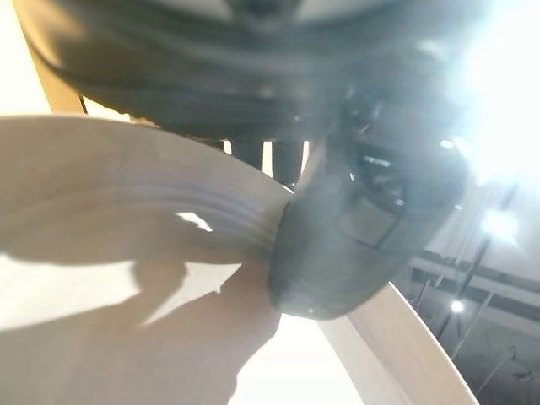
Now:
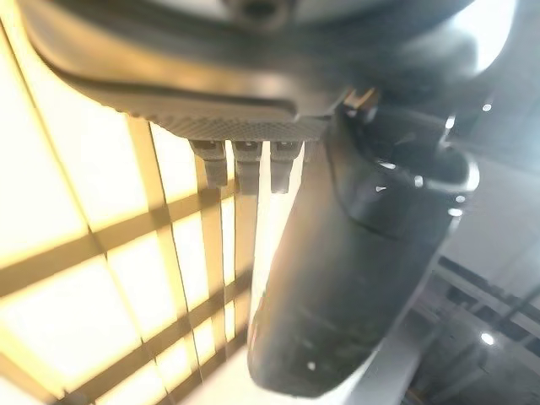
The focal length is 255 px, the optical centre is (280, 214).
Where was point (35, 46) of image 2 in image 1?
on the gripper
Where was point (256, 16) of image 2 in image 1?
on the gripper
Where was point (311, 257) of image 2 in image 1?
moved
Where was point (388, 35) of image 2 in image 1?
on the gripper
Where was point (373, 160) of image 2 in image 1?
moved
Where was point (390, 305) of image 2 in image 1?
on the gripper
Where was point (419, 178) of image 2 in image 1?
moved
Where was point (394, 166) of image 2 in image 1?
moved
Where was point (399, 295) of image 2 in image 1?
on the gripper
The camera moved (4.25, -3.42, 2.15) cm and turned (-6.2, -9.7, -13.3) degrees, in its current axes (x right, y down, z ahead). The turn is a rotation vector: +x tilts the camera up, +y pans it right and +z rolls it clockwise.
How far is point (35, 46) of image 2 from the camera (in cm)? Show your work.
In image 1: it moves with the camera, so can't triangulate
Depth by eye ≈ 4.4 cm
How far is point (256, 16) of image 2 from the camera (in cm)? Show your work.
In image 1: it moves with the camera, so can't triangulate
Depth by eye ≈ 4.2 cm
